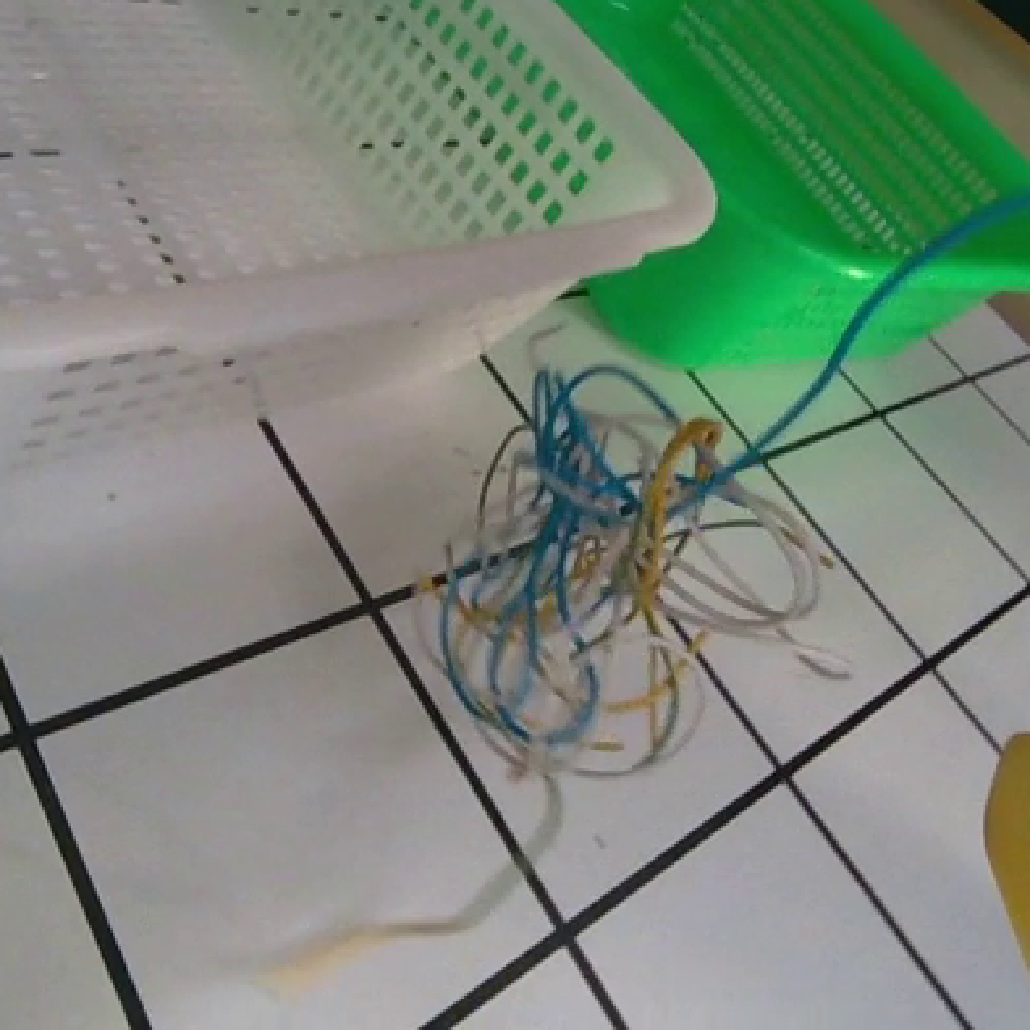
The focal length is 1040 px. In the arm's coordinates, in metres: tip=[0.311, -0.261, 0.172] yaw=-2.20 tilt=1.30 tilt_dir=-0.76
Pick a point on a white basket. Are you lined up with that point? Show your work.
White basket: pixel (124, 100)
Where the gripper would land, going straight down: below the picture
Error right in the picture ~ -0.079 m
Error up in the picture ~ 0.324 m
Picture right, in the arm's axes = (cos(yaw), sin(yaw)) = (cos(-2.20), sin(-2.20)) = (-0.589, -0.808)
Picture up, in the arm's axes = (-sin(yaw), cos(yaw)) = (0.808, -0.589)
Move = error right * picture right + error up * picture up = -0.079 * (-0.589, -0.808) + 0.324 * (0.808, -0.589) = (0.308, -0.127) m
Goal = tip + move = (0.311, -0.261) + (0.308, -0.127) = (0.619, -0.388) m
Distance to move = sqrt(0.308**2 + (-0.127)**2) = 0.333 m
Lined up (within 0.02 m)? 0.333 >= 0.02, so no
